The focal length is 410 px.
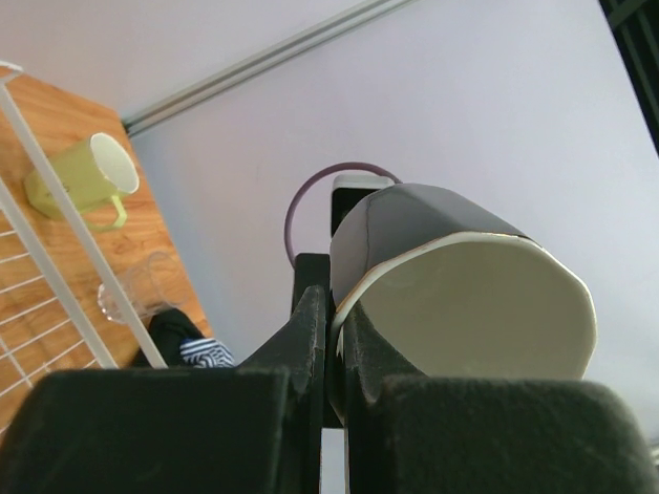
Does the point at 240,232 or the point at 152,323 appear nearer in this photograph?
the point at 152,323

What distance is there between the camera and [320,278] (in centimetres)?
24.2

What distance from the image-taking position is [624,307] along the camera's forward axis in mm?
784

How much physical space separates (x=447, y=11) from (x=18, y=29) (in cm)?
69.4

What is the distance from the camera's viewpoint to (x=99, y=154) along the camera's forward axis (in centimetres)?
52.2

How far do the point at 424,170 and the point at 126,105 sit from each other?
1.968 ft

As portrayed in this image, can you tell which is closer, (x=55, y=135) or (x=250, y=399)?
(x=250, y=399)

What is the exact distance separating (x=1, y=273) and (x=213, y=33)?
0.486 metres

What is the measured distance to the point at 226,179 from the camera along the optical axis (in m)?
0.862

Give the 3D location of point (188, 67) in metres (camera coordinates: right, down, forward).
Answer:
(-0.262, -0.333, 0.764)

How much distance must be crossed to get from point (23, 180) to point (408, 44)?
2.237 ft

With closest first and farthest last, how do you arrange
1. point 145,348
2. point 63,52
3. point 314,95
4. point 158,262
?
point 145,348, point 63,52, point 158,262, point 314,95

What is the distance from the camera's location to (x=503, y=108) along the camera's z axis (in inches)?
30.79

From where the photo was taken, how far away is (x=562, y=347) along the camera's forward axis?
13.9 centimetres

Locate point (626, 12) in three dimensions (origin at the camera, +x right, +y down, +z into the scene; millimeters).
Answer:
(2217, -1753, 2988)

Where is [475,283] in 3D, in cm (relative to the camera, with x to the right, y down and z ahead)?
(5.9, 1.5, 16.3)

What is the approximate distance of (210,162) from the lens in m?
0.863

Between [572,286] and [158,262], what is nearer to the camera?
[572,286]

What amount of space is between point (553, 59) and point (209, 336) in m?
0.849

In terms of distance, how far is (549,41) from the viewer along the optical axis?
76.2 centimetres

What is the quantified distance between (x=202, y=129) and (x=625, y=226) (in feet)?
2.848

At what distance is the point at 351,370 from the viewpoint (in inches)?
3.13

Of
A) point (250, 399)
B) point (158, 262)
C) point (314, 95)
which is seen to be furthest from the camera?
point (314, 95)
